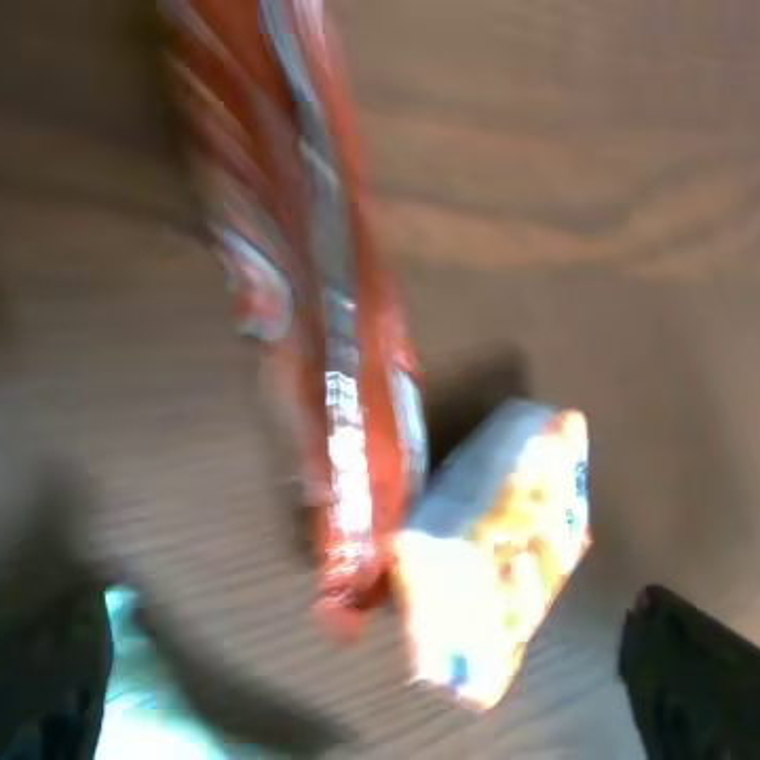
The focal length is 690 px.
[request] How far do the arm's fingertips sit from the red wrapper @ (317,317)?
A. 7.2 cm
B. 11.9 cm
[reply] A
